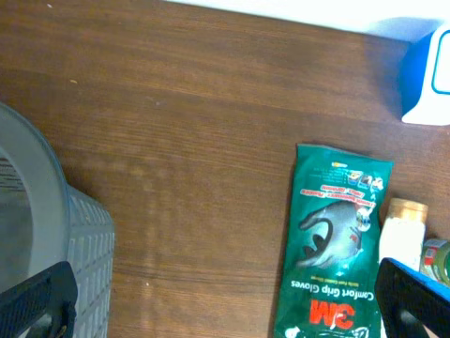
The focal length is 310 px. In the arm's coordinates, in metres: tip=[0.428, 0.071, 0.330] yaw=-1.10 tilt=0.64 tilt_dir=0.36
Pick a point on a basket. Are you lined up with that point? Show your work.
Basket: pixel (13, 222)
Where the gripper would land if lowered straight down: (206, 237)
Offset right in the picture ≈ -0.254 m
Offset up in the picture ≈ 0.018 m
Picture right, in the arm's axes = (cos(yaw), sin(yaw)) = (cos(-1.10), sin(-1.10)) = (0.454, -0.891)
Picture up, in the arm's axes = (-sin(yaw), cos(yaw)) = (0.891, 0.454)
Move = offset right · picture right + offset up · picture up = -0.254 · (0.454, -0.891) + 0.018 · (0.891, 0.454) = (-0.099, 0.234) m
New position = tip + move = (0.428, 0.071) + (-0.099, 0.234) = (0.329, 0.305) m
Length of the move = √((-0.099)² + 0.234²) = 0.254 m
Lined up (within 0.02 m)? 0.254 ≥ 0.02, so no
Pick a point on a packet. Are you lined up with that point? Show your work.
Packet: pixel (327, 308)
Where the gripper would land if lowered straight down: (206, 237)
Offset right in the picture ≈ 0.162 m
Offset up in the picture ≈ -0.091 m
Picture right, in the arm's axes = (cos(yaw), sin(yaw)) = (cos(-1.10), sin(-1.10)) = (0.454, -0.891)
Picture up, in the arm's axes = (-sin(yaw), cos(yaw)) = (0.891, 0.454)
Move = offset right · picture right + offset up · picture up = 0.162 · (0.454, -0.891) + (-0.091) · (0.891, 0.454) = (-0.008, -0.186) m
New position = tip + move = (0.428, 0.071) + (-0.008, -0.186) = (0.420, -0.115) m
Length of the move = √((-0.008)² + (-0.186)²) = 0.186 m
Lined up (within 0.02 m)? 0.186 ≥ 0.02, so no
